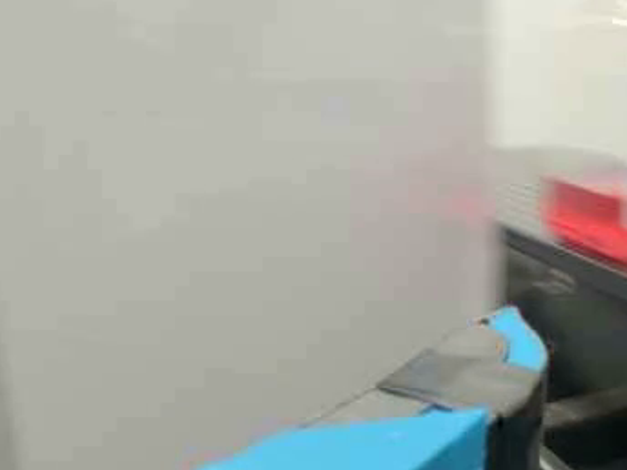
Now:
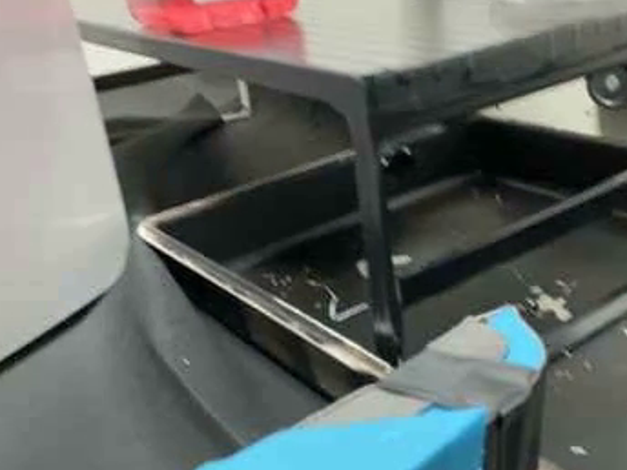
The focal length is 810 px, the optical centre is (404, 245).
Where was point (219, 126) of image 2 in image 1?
[537, 297]
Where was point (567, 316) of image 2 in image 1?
out of view
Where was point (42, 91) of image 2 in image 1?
[456, 285]
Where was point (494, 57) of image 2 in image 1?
out of view
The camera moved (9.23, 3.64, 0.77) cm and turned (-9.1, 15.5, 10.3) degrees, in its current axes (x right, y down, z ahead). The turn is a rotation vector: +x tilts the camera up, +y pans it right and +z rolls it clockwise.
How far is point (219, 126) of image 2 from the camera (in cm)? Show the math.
In image 1: (537, 297)
Lens distortion: small
With the camera's turn undone = (537, 297) rotated by (9.1, -15.5, -10.3) degrees = (313, 163)
Disparity in x = 313 − 219 = 94 px
Pixels from centre = 313 − 404 = -91 px
Depth = (focal length × move right − pixels from centre × move ahead) / disparity = (810 × 9.23 − (-91) × 0.77) / 94 = (7476.3 − (-70.07)) / 94 = 7546.37 / 94 = 80.3 cm
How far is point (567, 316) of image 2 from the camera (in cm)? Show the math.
In image 1: out of view, so can't triangulate
Depth ≈ 41.7 cm
